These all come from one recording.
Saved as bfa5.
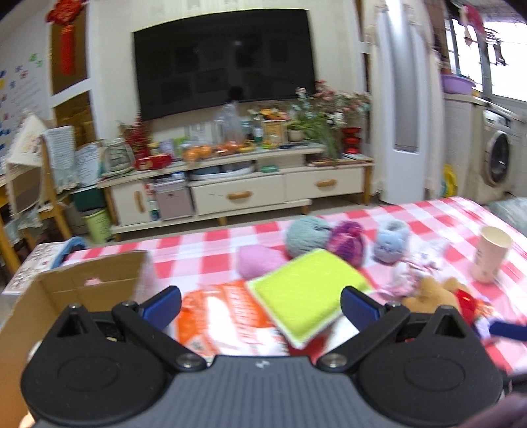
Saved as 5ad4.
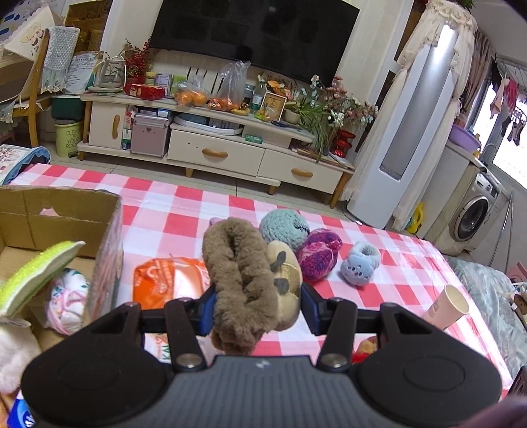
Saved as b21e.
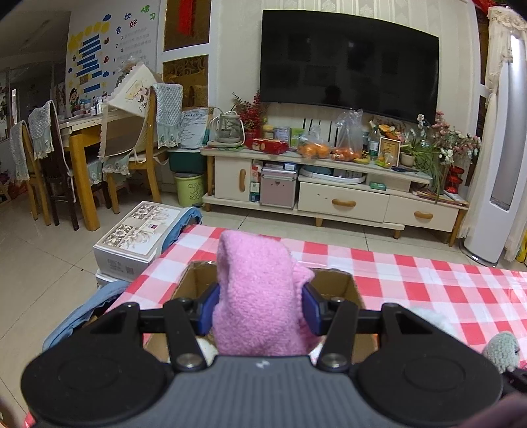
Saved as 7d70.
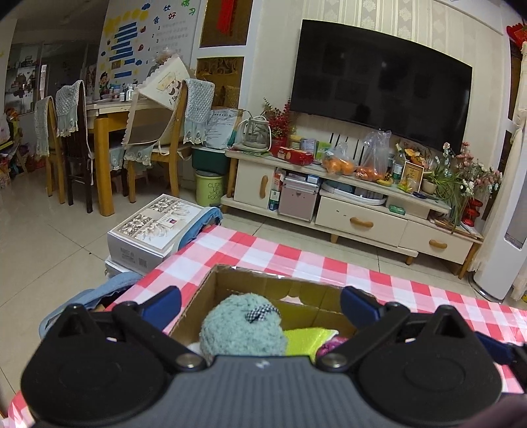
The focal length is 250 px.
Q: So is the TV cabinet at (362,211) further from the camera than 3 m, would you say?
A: No
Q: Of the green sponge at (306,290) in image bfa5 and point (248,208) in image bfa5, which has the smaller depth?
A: The green sponge at (306,290) in image bfa5
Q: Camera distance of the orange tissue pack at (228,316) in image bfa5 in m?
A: About 0.22 m
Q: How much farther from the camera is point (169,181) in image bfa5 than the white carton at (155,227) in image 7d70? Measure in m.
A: 0.77 m
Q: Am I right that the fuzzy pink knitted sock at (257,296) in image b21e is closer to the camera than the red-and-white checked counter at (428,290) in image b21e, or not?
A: Yes
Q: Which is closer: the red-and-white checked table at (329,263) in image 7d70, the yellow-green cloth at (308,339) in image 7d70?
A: The yellow-green cloth
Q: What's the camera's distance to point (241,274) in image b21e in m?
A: About 0.12 m
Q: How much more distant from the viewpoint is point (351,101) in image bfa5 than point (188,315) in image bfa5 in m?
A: About 1.13 m
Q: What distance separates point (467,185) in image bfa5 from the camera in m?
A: About 1.38 m
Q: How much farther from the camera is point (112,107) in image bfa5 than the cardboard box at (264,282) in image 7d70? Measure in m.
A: 1.01 m
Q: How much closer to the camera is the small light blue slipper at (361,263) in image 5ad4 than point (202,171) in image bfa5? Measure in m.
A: 1.01 m
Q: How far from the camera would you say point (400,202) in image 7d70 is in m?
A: About 1.25 m
